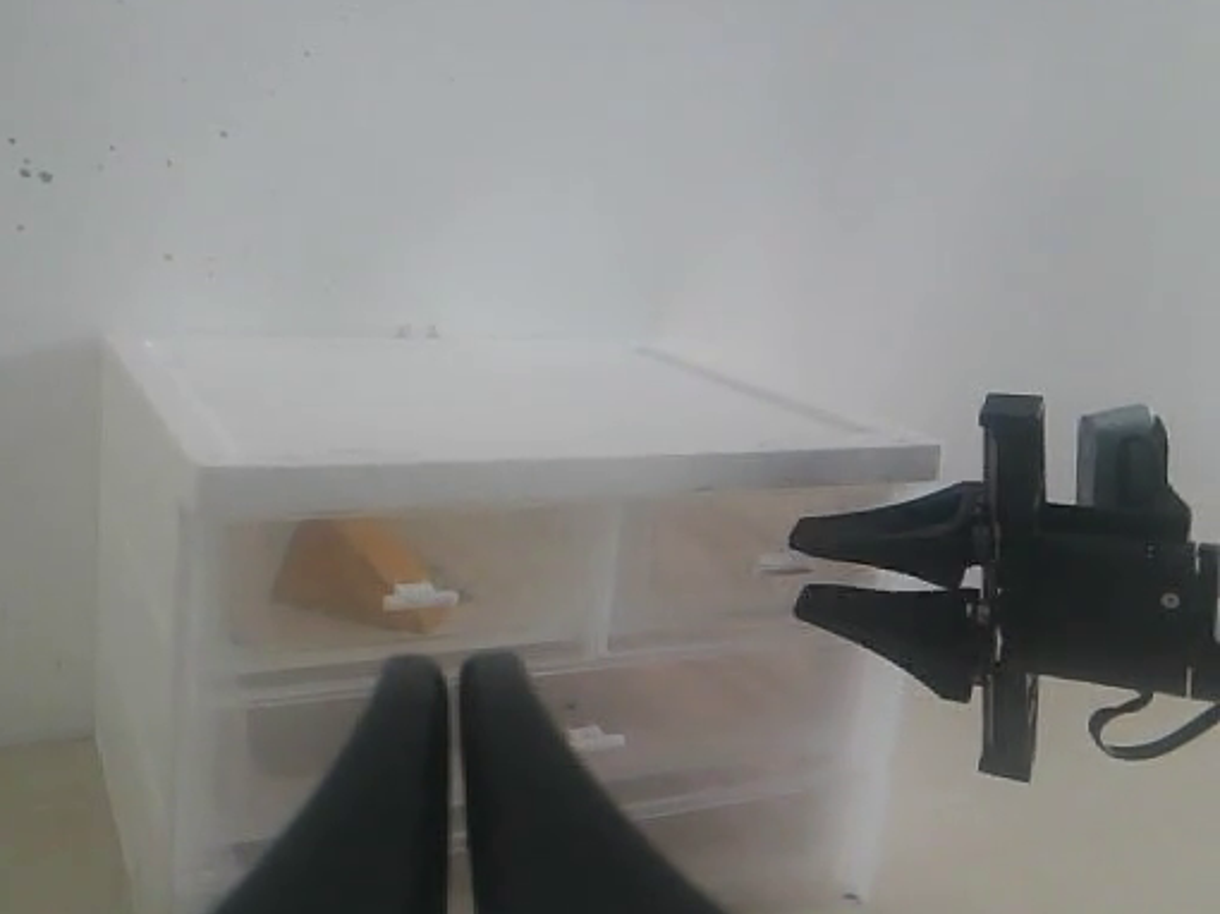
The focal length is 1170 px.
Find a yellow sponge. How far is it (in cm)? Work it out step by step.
Pixel: (348, 568)
Endpoints: (359, 624), (385, 524)
Size in the image = √((385 - 359)² + (624 - 524)²) = 103 px
Actual size ≈ 3.9 cm
Distance from the camera = focal length · actual size / size in the image = 1170 · 3.9 / 103 = 44.3 cm
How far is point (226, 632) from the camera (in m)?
0.415
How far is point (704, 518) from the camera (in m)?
0.493
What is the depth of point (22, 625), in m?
0.601
